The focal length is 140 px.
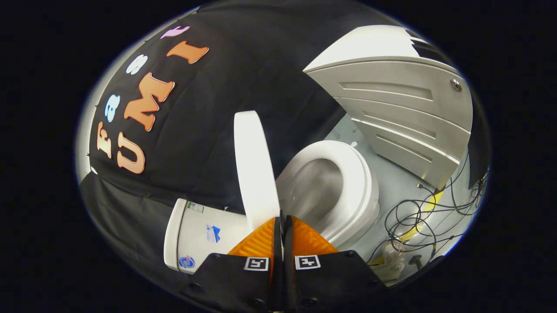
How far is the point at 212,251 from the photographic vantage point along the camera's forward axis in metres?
0.316

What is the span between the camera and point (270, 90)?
2.550ft

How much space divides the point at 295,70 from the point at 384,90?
2.572ft

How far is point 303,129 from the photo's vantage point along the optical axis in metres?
1.004

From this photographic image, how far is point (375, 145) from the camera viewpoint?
50.9 centimetres

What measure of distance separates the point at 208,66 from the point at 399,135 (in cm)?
99.1

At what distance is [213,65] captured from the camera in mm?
580

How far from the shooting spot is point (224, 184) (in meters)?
1.067

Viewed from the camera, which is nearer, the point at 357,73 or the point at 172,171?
the point at 357,73

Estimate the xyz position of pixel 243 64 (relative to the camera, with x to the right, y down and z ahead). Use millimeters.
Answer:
(-236, -668, 635)

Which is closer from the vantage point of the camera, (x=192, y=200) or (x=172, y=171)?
(x=172, y=171)

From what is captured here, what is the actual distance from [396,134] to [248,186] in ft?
1.282

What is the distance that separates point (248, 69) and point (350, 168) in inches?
32.66

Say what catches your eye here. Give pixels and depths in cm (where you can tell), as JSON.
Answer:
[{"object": "toilet lid", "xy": [254, 167], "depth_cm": 14.0}, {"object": "seat", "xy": [361, 182], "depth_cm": 26.3}, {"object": "grey cabinet", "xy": [404, 113]}, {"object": "tank", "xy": [198, 237], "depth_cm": 33.7}]

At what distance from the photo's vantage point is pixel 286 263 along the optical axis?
0.067 meters

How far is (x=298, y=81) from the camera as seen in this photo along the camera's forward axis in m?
0.792

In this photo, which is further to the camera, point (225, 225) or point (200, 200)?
point (200, 200)

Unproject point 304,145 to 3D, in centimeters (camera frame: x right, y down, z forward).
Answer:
(17.0, -15.0, 109.0)
